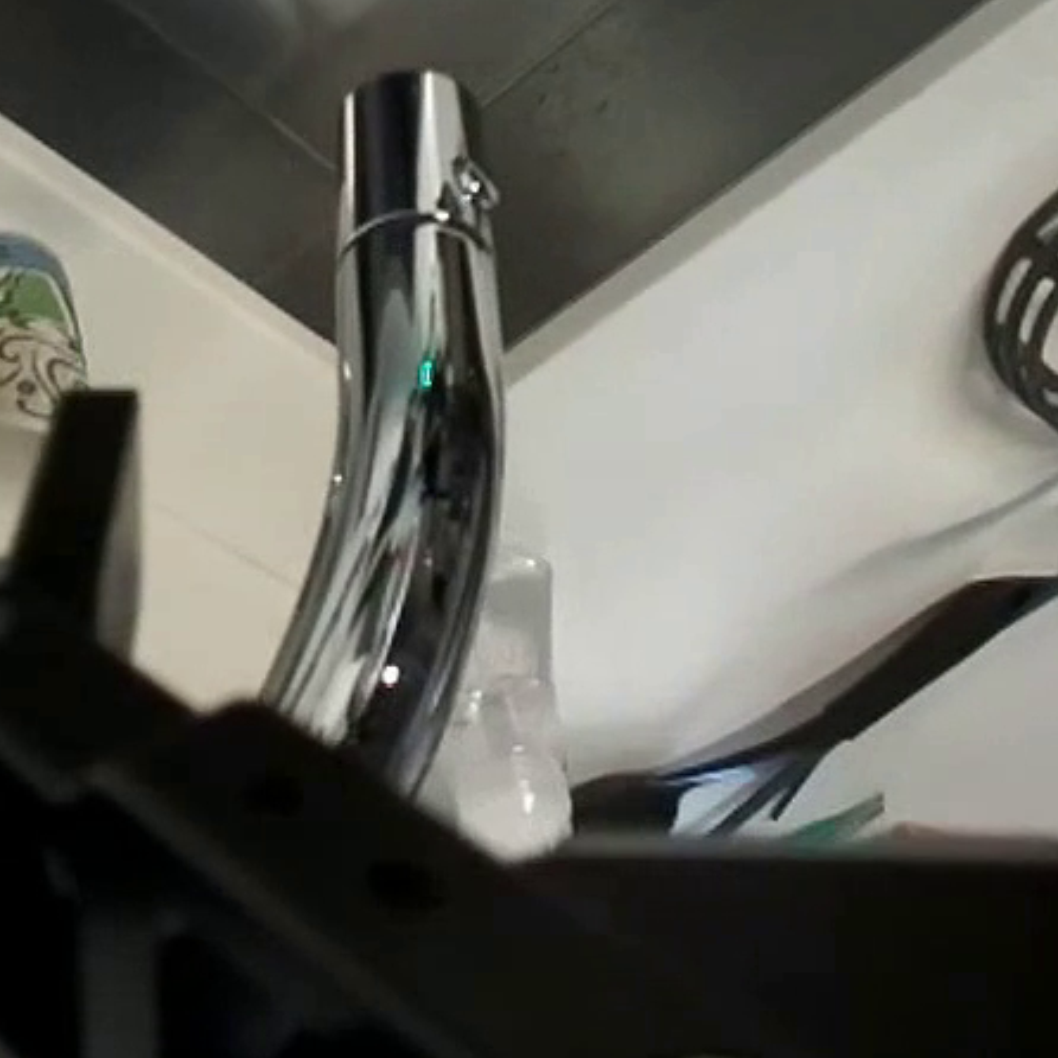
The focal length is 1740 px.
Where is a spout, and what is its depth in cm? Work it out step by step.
Pixel: (366, 670)
Opposite edges: (338, 420), (502, 443)
Size in the image = sqrt((502 - 338)^2 + (443 - 420)^2) = 166 px
Real size: about 2.7 cm
Depth = focal length * real size / size in the image = 1740 * 2.7 / 166 = 28.3 cm
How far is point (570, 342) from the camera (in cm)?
71.8
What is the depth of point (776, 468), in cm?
77.6
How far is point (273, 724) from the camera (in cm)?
9.7
